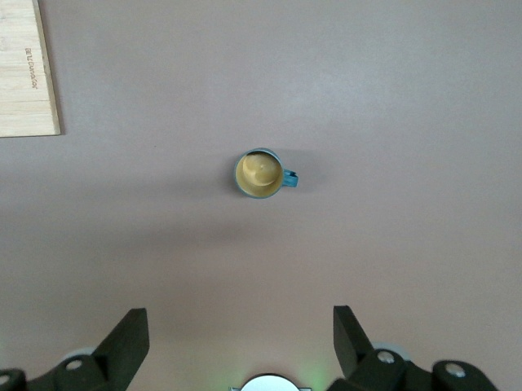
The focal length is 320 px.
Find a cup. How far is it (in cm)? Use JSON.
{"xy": [259, 173], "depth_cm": 61.1}
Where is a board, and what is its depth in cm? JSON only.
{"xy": [28, 103], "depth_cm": 58.7}
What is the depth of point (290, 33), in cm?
55.8
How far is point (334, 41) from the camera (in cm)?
55.7
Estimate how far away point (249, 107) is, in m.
0.589
